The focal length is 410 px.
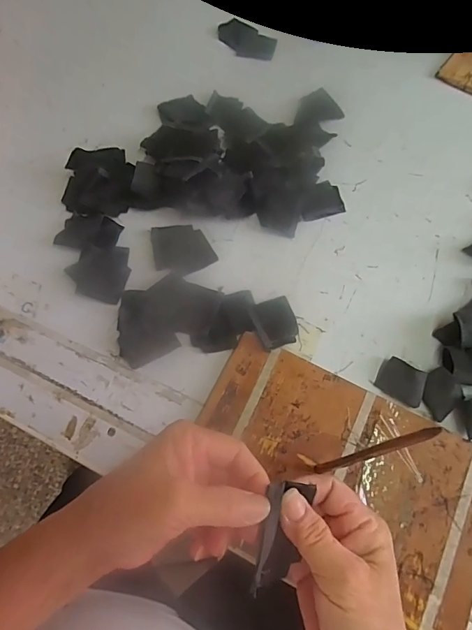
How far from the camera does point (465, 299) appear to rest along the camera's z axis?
45.4 cm

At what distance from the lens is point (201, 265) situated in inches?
18.02

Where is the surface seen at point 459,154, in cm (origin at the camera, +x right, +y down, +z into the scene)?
(29.3, -20.9, 53.2)

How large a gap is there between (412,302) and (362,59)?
380 millimetres

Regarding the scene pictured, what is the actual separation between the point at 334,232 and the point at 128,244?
241 mm

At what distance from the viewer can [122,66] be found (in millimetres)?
586

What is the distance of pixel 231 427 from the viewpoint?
0.38m

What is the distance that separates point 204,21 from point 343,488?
0.67m

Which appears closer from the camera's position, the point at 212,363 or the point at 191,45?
the point at 212,363

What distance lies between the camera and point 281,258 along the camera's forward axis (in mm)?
467

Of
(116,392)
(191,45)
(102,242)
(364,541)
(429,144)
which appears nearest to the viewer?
(364,541)

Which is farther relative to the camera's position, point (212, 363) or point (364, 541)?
point (212, 363)

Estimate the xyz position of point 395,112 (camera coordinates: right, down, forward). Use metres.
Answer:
(0.218, -0.278, 0.558)

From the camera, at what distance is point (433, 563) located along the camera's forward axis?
34.6 centimetres

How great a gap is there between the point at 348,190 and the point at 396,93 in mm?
187

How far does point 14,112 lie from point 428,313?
58.9 centimetres

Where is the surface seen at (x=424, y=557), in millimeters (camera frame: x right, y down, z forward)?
(160, 206, 347)

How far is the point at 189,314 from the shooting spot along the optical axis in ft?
1.43

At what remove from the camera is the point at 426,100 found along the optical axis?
56.5cm

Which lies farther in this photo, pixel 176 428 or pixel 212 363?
pixel 212 363

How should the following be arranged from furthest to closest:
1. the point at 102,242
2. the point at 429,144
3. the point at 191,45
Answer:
the point at 191,45, the point at 429,144, the point at 102,242

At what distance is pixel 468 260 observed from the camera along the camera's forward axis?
18.53 inches

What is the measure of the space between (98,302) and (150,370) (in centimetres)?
9.5
